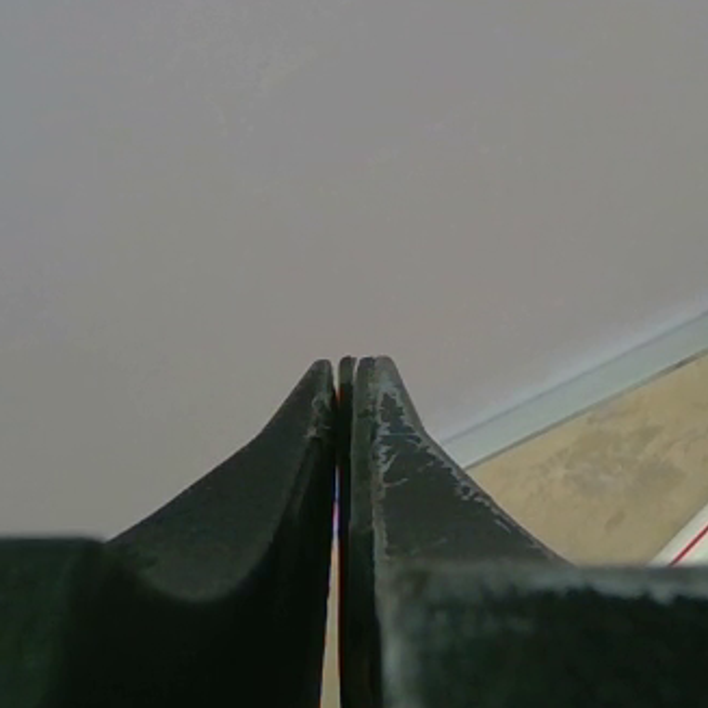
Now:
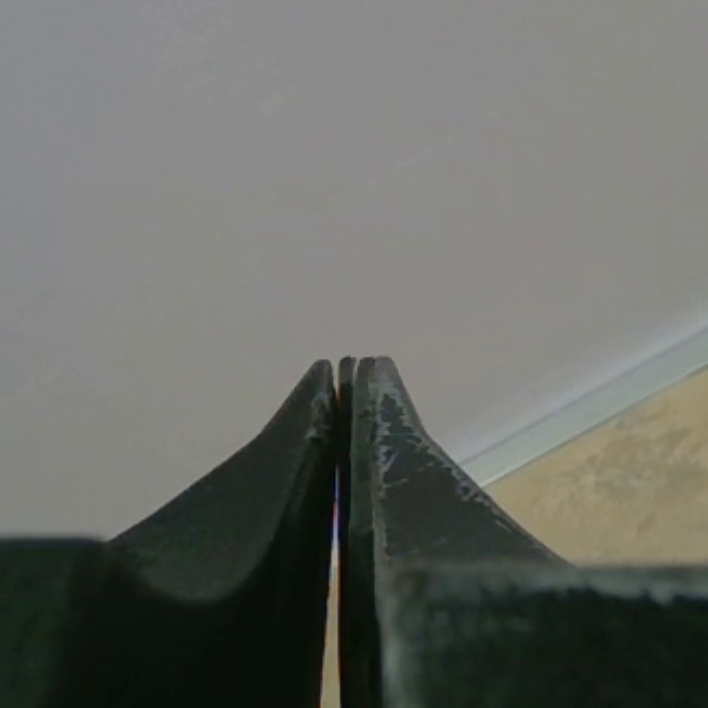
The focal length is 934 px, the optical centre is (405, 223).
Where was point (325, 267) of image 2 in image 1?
[306, 246]
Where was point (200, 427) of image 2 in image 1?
[163, 405]
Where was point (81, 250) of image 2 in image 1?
[53, 215]
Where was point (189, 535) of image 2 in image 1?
on the gripper
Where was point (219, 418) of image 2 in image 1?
[184, 397]
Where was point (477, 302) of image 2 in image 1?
[457, 289]
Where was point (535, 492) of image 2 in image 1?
[502, 484]
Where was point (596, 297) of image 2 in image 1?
[575, 290]
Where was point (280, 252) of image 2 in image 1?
[261, 228]
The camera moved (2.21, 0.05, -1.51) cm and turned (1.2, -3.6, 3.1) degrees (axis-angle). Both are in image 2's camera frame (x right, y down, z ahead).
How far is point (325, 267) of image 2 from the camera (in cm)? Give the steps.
Match in image 1: (306, 246)
Lens distortion: small
Corrected for the turn = (306, 246) rotated by (-1.2, 3.6, -3.1) degrees = (367, 269)
Shift in x = 367 − 325 = 42 px
Pixels from centre = 367 − 405 = -38 px
Depth = (focal length × move right − pixels from centre × move ahead) / shift = (934 × 2.21 − (-38) × (-1.51)) / 42 = (2064.14 − 57.38) / 42 = 2006.76 / 42 = 47.8 cm
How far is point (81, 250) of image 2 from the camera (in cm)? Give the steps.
Match in image 1: (53, 215)
Lens distortion: small
Corrected for the turn = (53, 215) rotated by (-1.2, 3.6, -3.1) degrees = (119, 252)
Shift in x = 119 − 81 = 38 px
Pixels from centre = 119 − 405 = -286 px
Depth = (focal length × move right − pixels from centre × move ahead) / shift = (934 × 2.21 − (-286) × (-1.51)) / 38 = (2064.14 − 431.86) / 38 = 1632.28 / 38 = 43.0 cm
